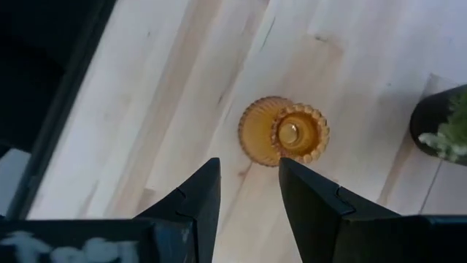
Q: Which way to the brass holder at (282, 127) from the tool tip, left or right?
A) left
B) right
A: B
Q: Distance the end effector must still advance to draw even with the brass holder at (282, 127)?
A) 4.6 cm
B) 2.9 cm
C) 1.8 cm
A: A
